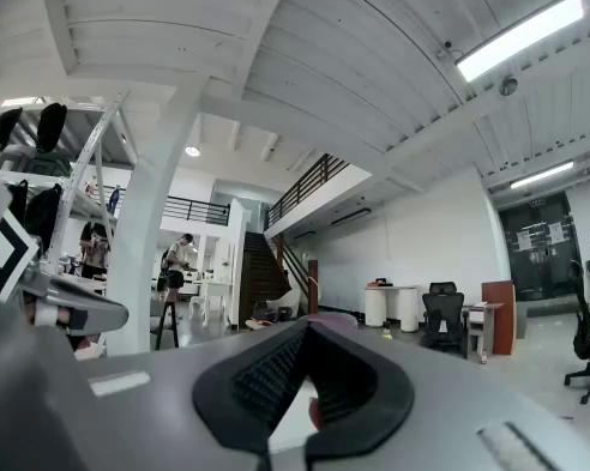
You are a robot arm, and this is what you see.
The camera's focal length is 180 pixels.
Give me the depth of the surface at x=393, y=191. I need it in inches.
Roughly 123.3 inches.
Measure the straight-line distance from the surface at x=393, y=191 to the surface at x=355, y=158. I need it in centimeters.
~156.4 centimeters
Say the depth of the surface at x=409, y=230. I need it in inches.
Approximately 115.5 inches.
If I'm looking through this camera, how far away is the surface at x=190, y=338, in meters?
About 2.132 meters from the camera.
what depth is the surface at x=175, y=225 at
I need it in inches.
212.9 inches, roughly.
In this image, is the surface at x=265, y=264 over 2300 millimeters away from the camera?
Yes.
